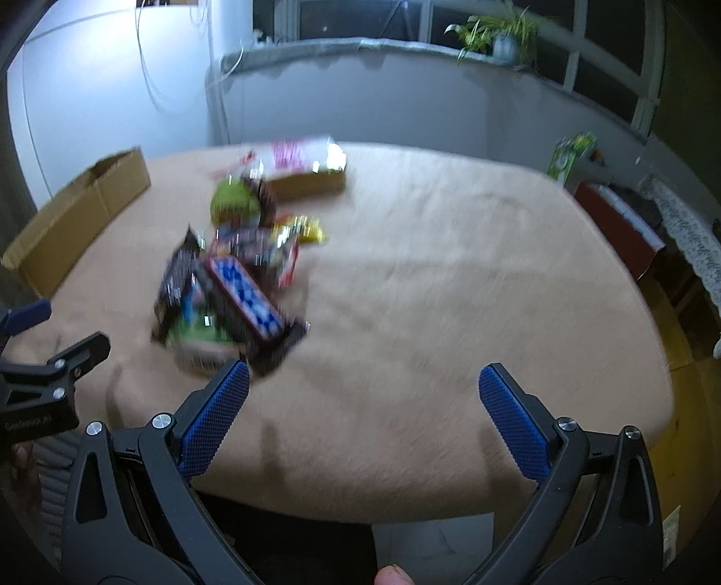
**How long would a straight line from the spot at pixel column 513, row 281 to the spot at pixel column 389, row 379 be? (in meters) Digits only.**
0.13

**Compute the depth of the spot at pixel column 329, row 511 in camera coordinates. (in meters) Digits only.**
0.10

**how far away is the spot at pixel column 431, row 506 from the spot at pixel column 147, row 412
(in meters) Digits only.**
0.16

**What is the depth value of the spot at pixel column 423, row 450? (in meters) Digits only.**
0.12

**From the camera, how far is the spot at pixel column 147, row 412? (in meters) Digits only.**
0.12

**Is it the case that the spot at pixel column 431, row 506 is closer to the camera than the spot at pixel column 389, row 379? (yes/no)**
yes

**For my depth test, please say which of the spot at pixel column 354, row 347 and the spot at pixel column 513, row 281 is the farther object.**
spot at pixel column 513, row 281

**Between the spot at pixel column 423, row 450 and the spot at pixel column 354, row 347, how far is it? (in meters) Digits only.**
0.07

